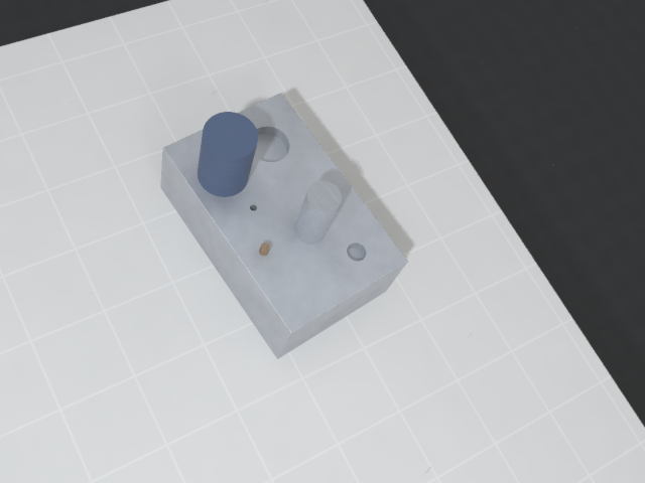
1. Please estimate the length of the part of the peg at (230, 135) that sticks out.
6 cm
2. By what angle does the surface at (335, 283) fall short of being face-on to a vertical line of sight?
0 degrees
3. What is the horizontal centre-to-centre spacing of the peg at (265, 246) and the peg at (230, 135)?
7 cm
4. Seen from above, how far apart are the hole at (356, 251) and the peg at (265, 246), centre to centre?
7 cm
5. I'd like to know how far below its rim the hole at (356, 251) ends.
1 cm
